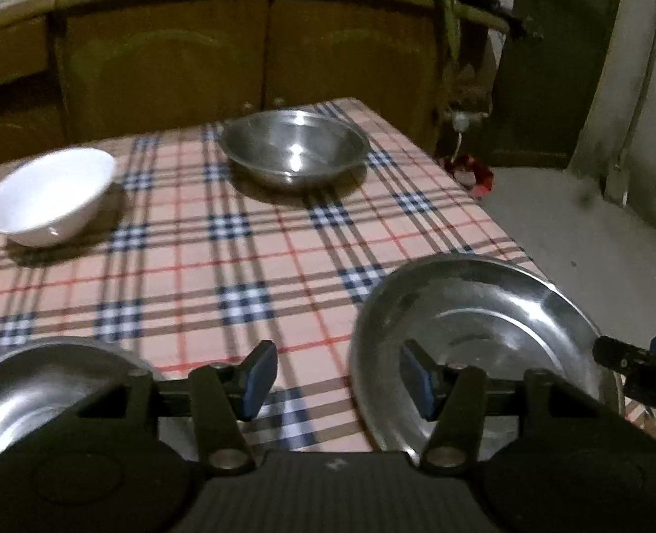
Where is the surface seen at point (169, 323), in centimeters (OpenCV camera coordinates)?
(-11.6, 4.2, 25.2)

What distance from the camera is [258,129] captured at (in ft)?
1.426

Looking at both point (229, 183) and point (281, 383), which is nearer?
point (281, 383)

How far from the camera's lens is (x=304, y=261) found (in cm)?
31.8

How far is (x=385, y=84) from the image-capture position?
2.221ft

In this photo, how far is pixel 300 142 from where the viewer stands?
0.450 m

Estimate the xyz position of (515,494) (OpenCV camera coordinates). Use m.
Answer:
(0.030, 0.037, 0.045)

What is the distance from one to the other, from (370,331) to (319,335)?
0.042 metres

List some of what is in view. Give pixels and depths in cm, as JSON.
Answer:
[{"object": "steel plate", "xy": [479, 322], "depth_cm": 27.7}, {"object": "white bowl", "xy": [50, 193], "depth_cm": 31.5}, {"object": "steel bowl", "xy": [293, 152], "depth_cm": 44.8}]

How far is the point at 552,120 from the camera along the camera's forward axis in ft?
5.097

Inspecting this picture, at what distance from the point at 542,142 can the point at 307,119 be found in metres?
1.722

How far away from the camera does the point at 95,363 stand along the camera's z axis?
0.191 m

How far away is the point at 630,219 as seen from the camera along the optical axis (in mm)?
1544

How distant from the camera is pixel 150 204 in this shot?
1.169 feet

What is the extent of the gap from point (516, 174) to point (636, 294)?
2.780ft

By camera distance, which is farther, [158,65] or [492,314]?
[158,65]

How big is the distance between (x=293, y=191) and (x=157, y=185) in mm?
157

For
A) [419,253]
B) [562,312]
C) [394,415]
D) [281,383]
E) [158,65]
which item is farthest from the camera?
[158,65]
